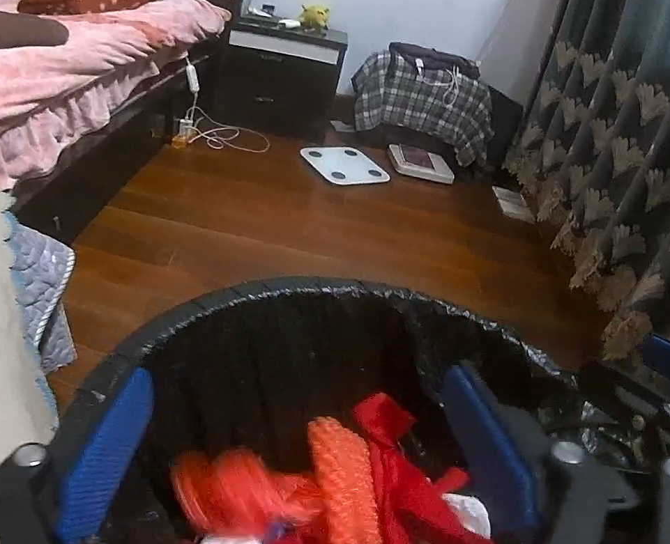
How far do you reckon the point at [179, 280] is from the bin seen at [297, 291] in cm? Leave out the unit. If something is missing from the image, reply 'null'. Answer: 77.5
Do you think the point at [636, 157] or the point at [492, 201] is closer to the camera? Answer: point at [636, 157]
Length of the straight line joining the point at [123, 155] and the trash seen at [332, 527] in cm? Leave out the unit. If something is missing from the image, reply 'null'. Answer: 120.8
